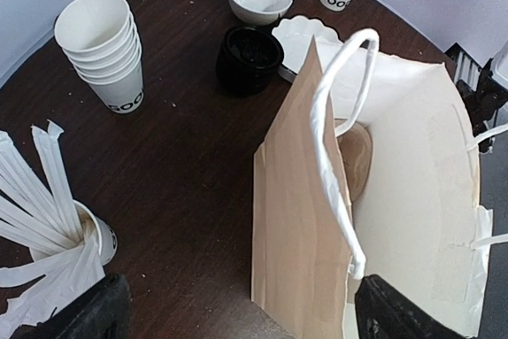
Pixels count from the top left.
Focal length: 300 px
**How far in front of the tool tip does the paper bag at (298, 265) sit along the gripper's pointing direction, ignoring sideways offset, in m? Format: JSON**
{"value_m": 0.083}

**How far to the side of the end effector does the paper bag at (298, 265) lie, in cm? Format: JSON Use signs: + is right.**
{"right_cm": 4.0}

